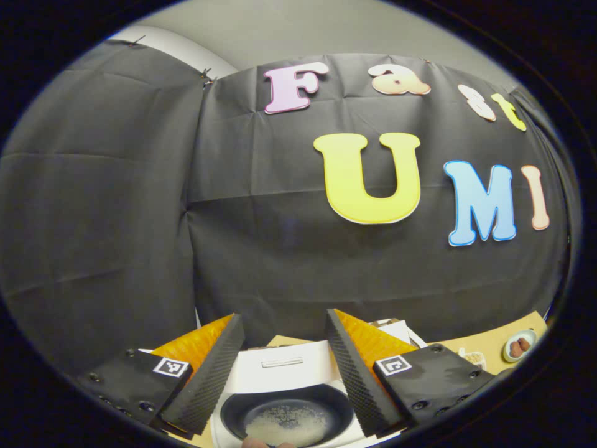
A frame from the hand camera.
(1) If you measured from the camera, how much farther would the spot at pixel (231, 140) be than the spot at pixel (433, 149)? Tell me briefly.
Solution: 205 mm.
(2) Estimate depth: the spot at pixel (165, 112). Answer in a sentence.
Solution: The camera is 575 mm from the spot at pixel (165, 112).
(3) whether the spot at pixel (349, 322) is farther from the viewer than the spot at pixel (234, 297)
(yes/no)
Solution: No.
